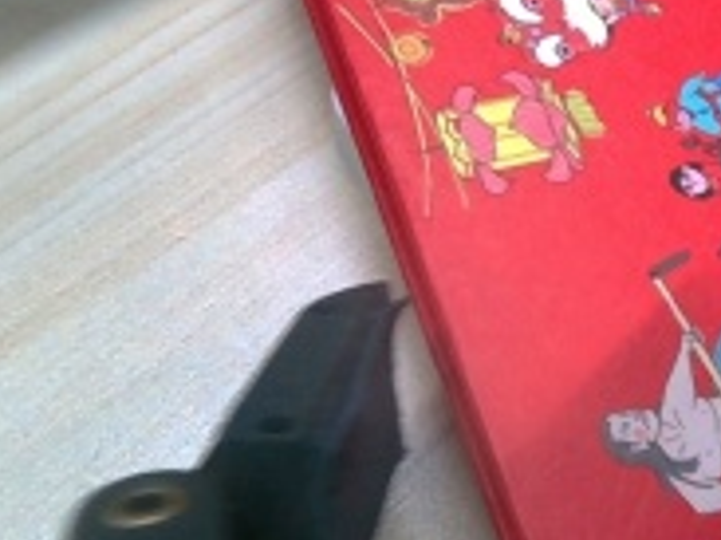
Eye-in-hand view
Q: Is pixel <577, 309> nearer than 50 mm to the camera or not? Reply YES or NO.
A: NO
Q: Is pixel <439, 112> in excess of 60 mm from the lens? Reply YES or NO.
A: YES
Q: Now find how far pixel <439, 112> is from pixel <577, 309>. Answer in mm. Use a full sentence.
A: The Euclidean distance from pixel <577, 309> to pixel <439, 112> measures 38 mm.
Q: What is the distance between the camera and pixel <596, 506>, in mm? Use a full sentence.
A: Pixel <596, 506> sits 92 mm from the camera.
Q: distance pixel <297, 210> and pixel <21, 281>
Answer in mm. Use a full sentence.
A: The real-world distance between pixel <297, 210> and pixel <21, 281> is approximately 42 mm.
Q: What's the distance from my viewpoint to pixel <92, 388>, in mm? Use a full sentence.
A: In camera coordinates, pixel <92, 388> has a depth of 131 mm.
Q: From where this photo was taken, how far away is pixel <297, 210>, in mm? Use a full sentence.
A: Pixel <297, 210> is at a depth of 147 mm.
